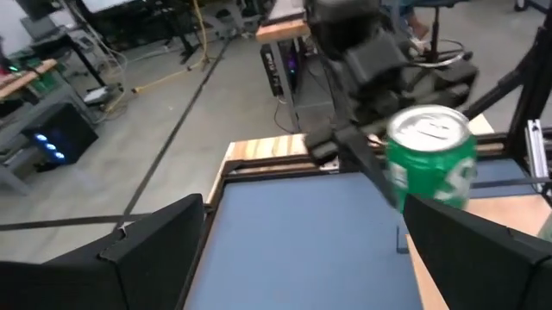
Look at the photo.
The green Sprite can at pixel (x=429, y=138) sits 7.0in from the gripper's fingertips.
